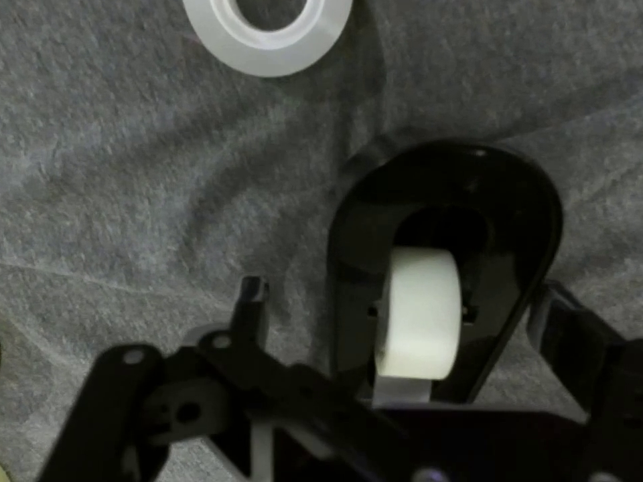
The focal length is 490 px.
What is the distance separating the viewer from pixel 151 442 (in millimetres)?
108

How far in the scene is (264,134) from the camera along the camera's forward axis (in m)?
0.19

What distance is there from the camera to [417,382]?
0.519 feet

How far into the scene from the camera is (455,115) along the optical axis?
0.18 meters

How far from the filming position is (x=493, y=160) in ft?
0.39

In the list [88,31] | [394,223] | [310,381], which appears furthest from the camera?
[88,31]

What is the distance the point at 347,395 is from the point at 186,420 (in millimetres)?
45

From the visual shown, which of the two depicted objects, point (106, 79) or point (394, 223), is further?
point (106, 79)

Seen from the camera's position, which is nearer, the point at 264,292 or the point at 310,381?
the point at 310,381

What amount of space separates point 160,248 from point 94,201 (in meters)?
0.03

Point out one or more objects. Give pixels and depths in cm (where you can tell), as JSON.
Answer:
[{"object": "fat white roll", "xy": [422, 314], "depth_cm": 14.0}, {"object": "thin strip", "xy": [403, 391], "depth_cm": 16.1}, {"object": "loose tape ring", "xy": [269, 61]}]

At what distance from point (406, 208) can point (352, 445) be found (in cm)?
6.9

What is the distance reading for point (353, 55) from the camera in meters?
0.17

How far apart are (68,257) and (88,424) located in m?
0.14

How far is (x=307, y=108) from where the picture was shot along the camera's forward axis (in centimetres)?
18.2

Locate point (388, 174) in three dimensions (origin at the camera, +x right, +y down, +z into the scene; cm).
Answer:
(1.7, -1.7, 12.5)

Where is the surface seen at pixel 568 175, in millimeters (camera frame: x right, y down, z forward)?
(93, -25, 188)

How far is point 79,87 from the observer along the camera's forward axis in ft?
0.59
